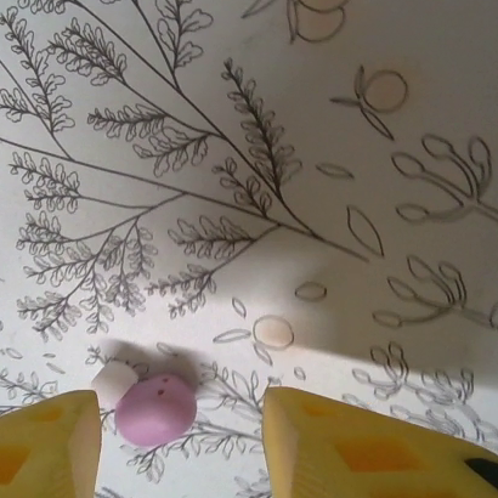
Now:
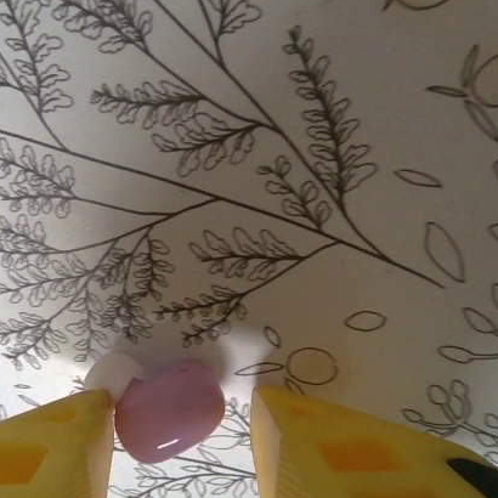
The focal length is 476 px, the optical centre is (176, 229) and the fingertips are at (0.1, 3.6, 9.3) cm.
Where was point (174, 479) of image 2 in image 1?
[174, 438]
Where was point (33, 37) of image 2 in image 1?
[44, 76]
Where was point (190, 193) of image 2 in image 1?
[164, 190]
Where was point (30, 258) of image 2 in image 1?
[50, 246]
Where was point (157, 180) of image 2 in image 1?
[139, 180]
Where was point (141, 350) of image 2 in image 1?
[138, 321]
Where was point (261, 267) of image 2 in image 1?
[224, 248]
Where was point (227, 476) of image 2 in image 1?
[217, 435]
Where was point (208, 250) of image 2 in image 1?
[182, 235]
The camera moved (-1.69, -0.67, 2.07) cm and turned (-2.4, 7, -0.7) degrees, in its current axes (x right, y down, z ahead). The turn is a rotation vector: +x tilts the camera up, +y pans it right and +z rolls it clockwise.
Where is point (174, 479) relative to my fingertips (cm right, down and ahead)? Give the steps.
Match in image 1: (174, 438)
Lens distortion: small
With the camera's turn undone = (174, 438) rotated by (2.4, -7, 0.7) degrees = (114, 416)
Shift in y = 416 - 479 = -63 px
Pixels from centre = 416 - 229 = 187 px
Depth = (focal length × move down - pixels from centre × move ahead) / shift = (476 × (-0.67) - 187 × 2.07) / (-63) = (-318.92 - 387.09) / (-63) = -706.01 / (-63) = 11.2 cm
Right of the camera = (x - centre x) × depth / focal length = (174 - 176) × 11.2 / 476 = 0.0 cm
Down from the camera = (y - centre y) × depth / focal length = (479 - 229) × 11.2 / 476 = 5.9 cm
Offset = (right, down, depth) - fingertips = (0.0, 5.9, 11.2) - (0.1, 3.6, 9.3) = (-0.1, 2.3, 1.9) cm
Is that point where the fingertips would close? no
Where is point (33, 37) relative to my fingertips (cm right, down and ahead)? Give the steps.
Match in image 1: (44, 76)
Lens distortion: small
With the camera's turn undone = (44, 76) rotated by (2.4, -7, 0.7) degrees = (-22, 44)
Shift in x = -22 - 33 = -55 px
Pixels from centre = -22 - 176 = -198 px
Depth = (focal length × move right - pixels from centre × move ahead) / shift = (476 × (-1.69) - (-198) × 2.07) / (-55) = (-804.44 - (-409.86)) / (-55) = -394.58 / (-55) = 7.2 cm
Right of the camera = (x - centre x) × depth / focal length = (33 - 176) × 7.2 / 476 = -2.2 cm
Down from the camera = (y - centre y) × depth / focal length = (37 - 229) × 7.2 / 476 = -2.9 cm
Offset = (right, down, depth) - fingertips = (-2.2, -2.9, 7.2) - (0.1, 3.6, 9.3) = (-2.3, -6.5, -2.1) cm
Is that point where the fingertips would close? no
